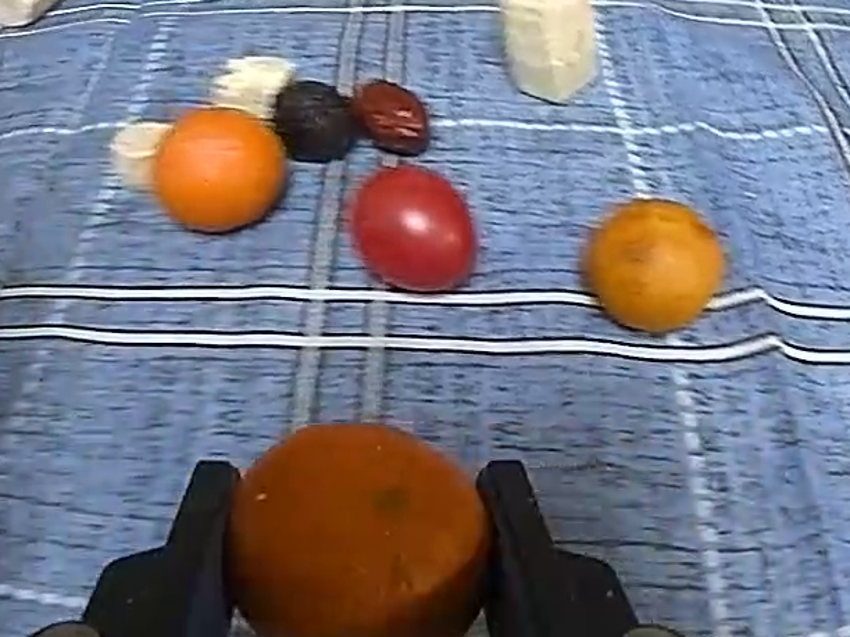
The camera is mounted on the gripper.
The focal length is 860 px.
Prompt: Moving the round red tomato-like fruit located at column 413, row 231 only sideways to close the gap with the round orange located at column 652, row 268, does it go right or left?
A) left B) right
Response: B) right

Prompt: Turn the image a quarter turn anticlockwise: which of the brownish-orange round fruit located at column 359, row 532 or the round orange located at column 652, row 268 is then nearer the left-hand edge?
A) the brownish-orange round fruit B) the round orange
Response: B) the round orange

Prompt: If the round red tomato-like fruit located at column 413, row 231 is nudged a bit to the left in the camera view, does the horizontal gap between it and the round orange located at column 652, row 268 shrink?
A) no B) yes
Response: A) no

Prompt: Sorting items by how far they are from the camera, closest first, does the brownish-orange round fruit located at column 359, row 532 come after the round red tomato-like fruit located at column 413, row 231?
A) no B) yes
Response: A) no

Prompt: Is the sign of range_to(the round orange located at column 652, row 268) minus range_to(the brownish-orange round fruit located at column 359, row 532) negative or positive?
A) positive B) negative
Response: A) positive

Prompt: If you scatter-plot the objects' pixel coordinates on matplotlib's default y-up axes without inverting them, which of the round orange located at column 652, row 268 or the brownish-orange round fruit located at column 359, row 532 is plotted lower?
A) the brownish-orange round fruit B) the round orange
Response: B) the round orange

